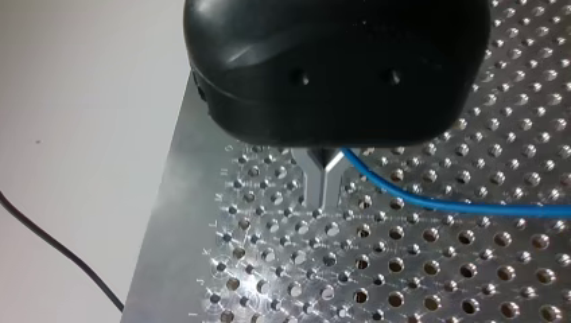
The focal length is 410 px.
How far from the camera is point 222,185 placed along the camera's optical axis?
0.969 ft

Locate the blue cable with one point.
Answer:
(430, 202)

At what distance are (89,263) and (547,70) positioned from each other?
0.35 meters

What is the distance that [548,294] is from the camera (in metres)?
0.22

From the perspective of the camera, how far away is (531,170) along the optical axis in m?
0.26

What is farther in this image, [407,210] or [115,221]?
[115,221]

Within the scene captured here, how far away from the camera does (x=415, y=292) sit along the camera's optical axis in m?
0.24

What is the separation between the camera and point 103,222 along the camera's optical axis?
30.2 cm

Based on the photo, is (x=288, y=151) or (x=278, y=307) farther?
(x=288, y=151)

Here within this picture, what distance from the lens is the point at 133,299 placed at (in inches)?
10.64

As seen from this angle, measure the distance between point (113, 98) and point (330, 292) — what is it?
248mm

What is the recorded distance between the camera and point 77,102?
1.189 feet

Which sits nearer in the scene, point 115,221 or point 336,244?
point 336,244

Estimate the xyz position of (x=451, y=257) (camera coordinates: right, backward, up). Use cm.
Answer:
(9.6, -24.2, -5.1)

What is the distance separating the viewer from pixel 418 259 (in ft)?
0.81

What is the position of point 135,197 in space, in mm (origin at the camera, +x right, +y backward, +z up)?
(-115, -307, -20)

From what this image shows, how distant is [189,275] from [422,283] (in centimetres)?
14.7

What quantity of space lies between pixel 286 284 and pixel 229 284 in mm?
37
